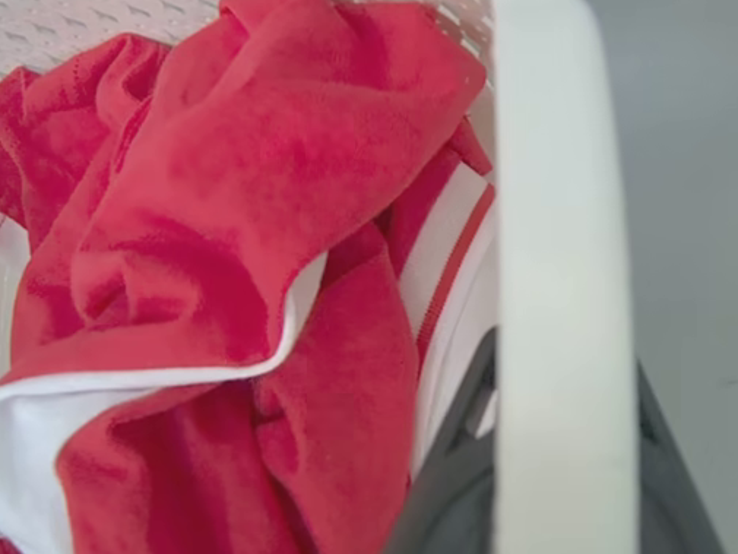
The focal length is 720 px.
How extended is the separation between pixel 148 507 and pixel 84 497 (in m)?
0.013

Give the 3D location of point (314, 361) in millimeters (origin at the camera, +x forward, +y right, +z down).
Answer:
(166, -11, 19)

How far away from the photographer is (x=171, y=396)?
0.164 meters

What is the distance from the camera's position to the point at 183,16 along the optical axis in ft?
0.715

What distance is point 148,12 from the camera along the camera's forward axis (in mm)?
222

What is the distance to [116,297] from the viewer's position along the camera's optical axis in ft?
0.581

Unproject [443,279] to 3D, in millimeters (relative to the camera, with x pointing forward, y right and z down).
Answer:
(177, 18, 1)

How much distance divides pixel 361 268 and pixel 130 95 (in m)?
0.095

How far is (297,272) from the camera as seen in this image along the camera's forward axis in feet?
0.509

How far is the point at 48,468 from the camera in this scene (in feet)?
0.569

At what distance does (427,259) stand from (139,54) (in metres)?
0.109

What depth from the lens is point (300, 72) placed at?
0.170 metres

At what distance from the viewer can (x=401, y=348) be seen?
0.568 feet

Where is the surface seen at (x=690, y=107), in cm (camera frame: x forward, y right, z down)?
(32.9, 15.6, -8.4)

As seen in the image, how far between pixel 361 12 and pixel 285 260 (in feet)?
0.233

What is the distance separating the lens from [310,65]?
0.564 ft
